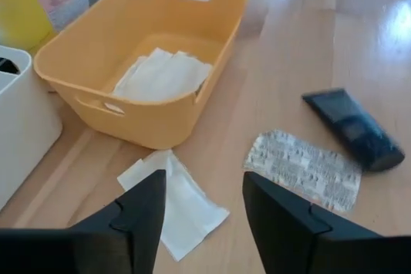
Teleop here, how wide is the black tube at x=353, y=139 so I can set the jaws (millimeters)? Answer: about 37 mm
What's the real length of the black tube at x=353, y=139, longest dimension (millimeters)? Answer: about 98 mm
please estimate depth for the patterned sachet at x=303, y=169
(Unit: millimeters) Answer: about 218 mm
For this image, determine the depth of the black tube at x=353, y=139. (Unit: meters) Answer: about 0.217 m
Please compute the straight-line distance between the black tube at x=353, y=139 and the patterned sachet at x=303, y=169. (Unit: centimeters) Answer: about 5.2 cm
